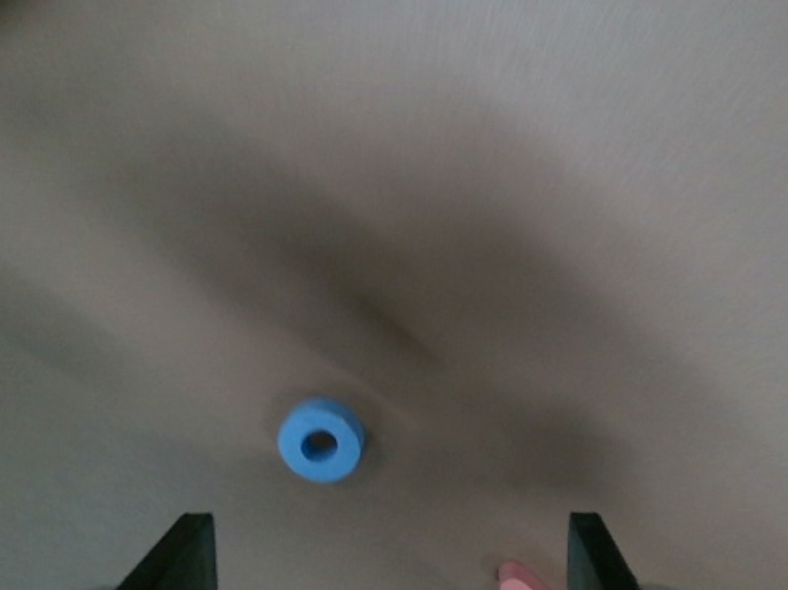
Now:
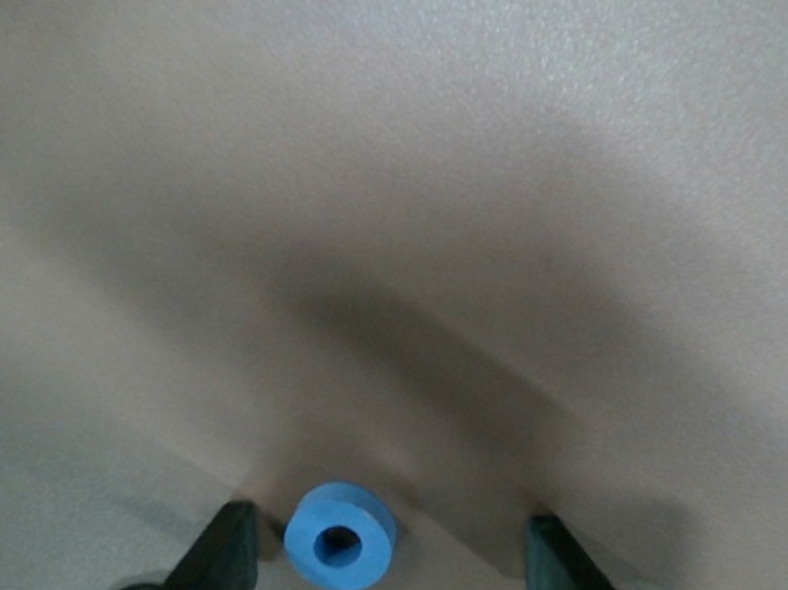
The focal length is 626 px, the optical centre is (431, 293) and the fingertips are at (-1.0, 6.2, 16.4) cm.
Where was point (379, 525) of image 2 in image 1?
[351, 430]
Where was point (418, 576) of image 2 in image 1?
[383, 468]
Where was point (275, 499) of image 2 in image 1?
[269, 408]
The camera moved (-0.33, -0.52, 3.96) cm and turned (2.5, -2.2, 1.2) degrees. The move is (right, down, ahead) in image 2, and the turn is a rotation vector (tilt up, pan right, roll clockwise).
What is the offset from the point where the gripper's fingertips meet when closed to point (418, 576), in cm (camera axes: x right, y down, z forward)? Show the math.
In image 1: (383, 468)
Lens distortion: small
Without the rotation = (383, 468) rotated by (-2.5, 2.2, -1.2) degrees = (411, 498)
Parallax in y = 498 - 576 = -78 px
Pixels from centre = 498 - 293 = 205 px
Depth = (focal length · move down - pixels from centre · move ahead) / parallax = (626 · (-0.52) - 205 · 3.96) / (-78) = (-325.52 - 811.8) / (-78) = -1137.32 / (-78) = 14.6 cm
Right of the camera = (x - centre x) · depth / focal length = (418 - 431) · 14.6 / 626 = -0.3 cm
Down from the camera = (y - centre y) · depth / focal length = (576 - 293) · 14.6 / 626 = 6.6 cm
Offset = (right, down, depth) - fingertips = (-0.3, 6.6, 14.6) - (-1.0, 6.2, 16.4) = (0.7, 0.4, -1.8) cm
Would the fingertips close on that exact spot? yes
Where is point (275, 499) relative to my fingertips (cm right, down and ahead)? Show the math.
In image 1: (269, 408)
Lens distortion: small
Without the rotation = (269, 408) rotated by (-2.5, 2.2, -1.2) degrees = (296, 438)
Parallax in y = 438 - 499 = -61 px
Pixels from centre = 438 - 293 = 145 px
Depth = (focal length · move down - pixels from centre · move ahead) / parallax = (626 · (-0.52) - 145 · 3.96) / (-61) = (-325.52 - 574.2) / (-61) = -899.72 / (-61) = 14.7 cm
Right of the camera = (x - centre x) · depth / focal length = (275 - 431) · 14.7 / 626 = -3.7 cm
Down from the camera = (y - centre y) · depth / focal length = (499 - 293) · 14.7 / 626 = 4.8 cm
Offset = (right, down, depth) - fingertips = (-3.7, 4.8, 14.7) - (-1.0, 6.2, 16.4) = (-2.7, -1.4, -1.7) cm
Would the fingertips close on that exact spot? maybe
